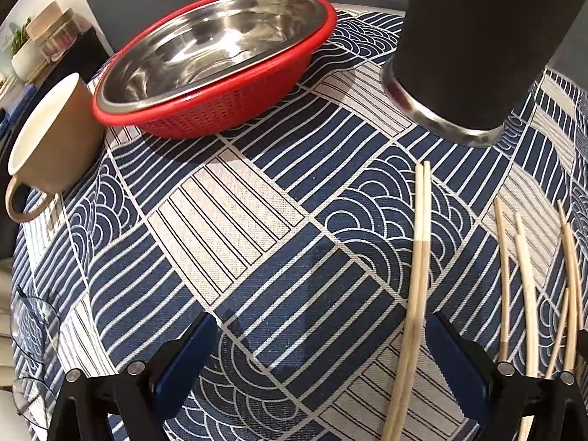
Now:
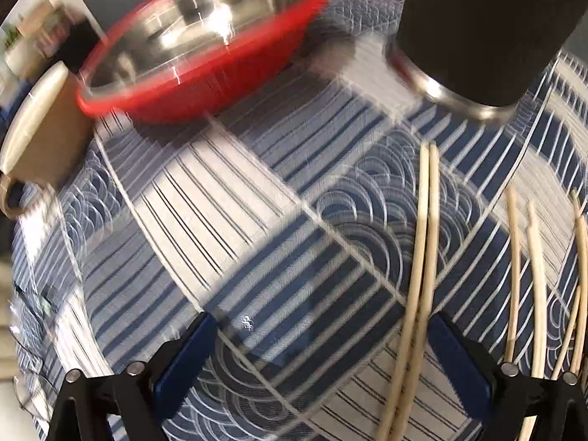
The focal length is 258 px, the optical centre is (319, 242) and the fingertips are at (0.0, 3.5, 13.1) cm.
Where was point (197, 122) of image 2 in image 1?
[206, 137]
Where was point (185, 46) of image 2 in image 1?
[196, 66]
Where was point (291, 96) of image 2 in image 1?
[296, 118]
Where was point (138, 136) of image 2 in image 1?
[148, 148]
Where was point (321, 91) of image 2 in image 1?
[324, 113]
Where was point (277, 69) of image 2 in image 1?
[284, 93]
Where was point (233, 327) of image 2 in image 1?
[243, 329]
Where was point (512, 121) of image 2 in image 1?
[499, 139]
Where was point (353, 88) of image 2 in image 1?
[354, 112]
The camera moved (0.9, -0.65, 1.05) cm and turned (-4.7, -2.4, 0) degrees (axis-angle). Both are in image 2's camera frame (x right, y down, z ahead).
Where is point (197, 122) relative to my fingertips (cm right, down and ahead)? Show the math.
Same point in image 1: (206, 137)
Lens distortion: too large to triangulate
Estimated depth ≈ 13.7 cm
Right of the camera ≈ -7.7 cm
Down from the camera ≈ -7.5 cm
Offset = (right, down, depth) - fingertips = (-7.7, -7.5, 13.7) - (0.0, 3.5, 13.1) = (-7.7, -11.0, 0.6) cm
Between the fingers? no
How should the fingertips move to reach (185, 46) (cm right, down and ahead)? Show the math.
Same point in image 1: (196, 66)
Lens distortion: too large to triangulate
Estimated depth ≈ 13.7 cm
Right of the camera ≈ -10.5 cm
Down from the camera ≈ -15.3 cm
Offset = (right, down, depth) - fingertips = (-10.5, -15.3, 13.7) - (0.0, 3.5, 13.1) = (-10.5, -18.8, 0.6) cm
Between the fingers? no
